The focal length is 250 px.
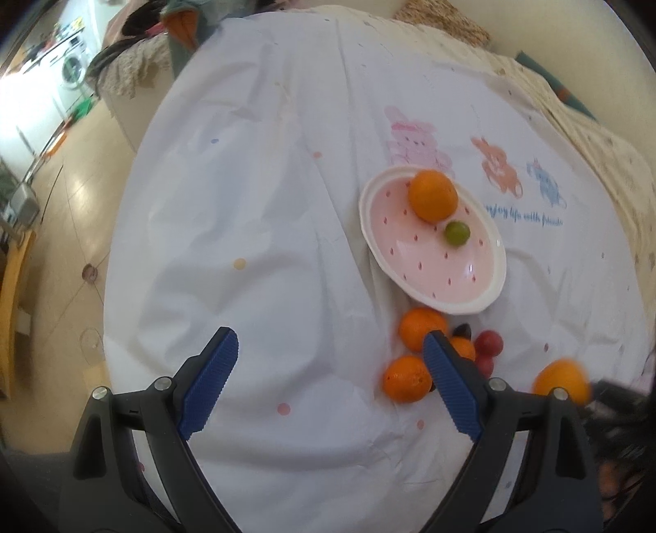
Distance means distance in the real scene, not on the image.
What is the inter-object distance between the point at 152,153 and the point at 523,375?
1.701 feet

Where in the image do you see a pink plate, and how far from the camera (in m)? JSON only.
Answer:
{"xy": [484, 295], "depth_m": 0.238}

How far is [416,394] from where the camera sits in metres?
0.178

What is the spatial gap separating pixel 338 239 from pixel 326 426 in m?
0.169

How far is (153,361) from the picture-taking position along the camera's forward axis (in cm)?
16.1

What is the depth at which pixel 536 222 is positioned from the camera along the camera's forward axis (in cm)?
31.9

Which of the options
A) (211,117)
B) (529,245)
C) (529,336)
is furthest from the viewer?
(529,245)

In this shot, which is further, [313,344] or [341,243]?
[341,243]

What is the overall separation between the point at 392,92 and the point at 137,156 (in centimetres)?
43.1

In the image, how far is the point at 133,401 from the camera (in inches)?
2.15

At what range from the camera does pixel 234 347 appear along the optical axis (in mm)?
107

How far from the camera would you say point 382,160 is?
30.8 cm

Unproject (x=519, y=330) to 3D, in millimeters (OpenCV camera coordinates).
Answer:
(231, 82, 235)

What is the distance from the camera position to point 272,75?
33.4 centimetres

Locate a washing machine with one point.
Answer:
[74, 70]

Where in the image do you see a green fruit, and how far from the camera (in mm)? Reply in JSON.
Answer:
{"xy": [456, 233], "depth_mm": 272}

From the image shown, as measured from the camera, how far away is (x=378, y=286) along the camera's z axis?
23.5 centimetres

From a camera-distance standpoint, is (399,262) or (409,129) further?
(409,129)

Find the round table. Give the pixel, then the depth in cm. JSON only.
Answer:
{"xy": [246, 205], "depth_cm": 23.1}

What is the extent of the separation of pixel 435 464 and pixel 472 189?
1.164 ft

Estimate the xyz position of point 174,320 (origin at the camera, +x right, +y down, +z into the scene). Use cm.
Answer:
(-12.8, 4.7, 17.7)
